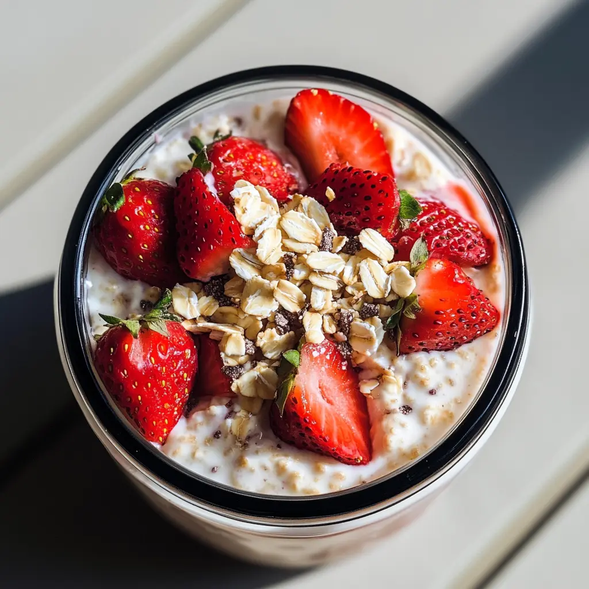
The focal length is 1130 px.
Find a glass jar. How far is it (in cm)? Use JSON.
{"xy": [260, 511], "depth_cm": 22.1}
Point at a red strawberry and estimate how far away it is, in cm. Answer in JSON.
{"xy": [148, 369], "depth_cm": 22.5}
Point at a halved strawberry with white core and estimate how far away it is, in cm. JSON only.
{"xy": [322, 405], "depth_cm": 22.7}
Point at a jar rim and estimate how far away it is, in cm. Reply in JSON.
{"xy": [256, 500], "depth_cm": 22.1}
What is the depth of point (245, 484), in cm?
22.5
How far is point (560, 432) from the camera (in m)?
0.290
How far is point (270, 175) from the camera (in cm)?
24.9
